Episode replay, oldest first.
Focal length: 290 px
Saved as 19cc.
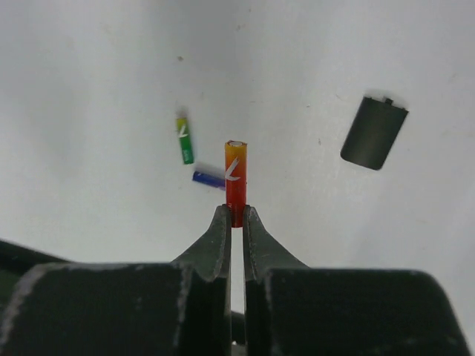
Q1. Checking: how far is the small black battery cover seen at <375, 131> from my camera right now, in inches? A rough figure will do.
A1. 10 inches

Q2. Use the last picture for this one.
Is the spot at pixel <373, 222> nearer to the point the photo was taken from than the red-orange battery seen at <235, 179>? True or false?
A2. false

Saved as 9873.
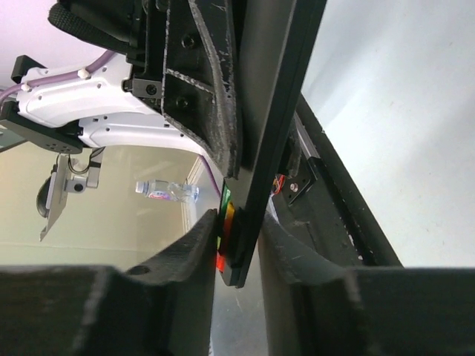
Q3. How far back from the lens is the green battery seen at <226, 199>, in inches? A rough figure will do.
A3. 5 inches

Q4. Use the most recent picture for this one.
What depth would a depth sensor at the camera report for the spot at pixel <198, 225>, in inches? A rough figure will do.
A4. 4 inches

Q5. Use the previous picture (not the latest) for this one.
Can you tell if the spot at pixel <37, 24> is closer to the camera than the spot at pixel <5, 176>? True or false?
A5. true

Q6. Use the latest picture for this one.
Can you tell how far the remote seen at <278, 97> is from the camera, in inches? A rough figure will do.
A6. 3 inches

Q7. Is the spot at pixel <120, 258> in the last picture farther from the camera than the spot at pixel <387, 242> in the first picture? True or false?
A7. true

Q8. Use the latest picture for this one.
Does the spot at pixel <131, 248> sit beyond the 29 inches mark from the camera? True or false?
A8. true

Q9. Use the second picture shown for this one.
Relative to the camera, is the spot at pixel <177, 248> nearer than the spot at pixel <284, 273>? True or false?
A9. false

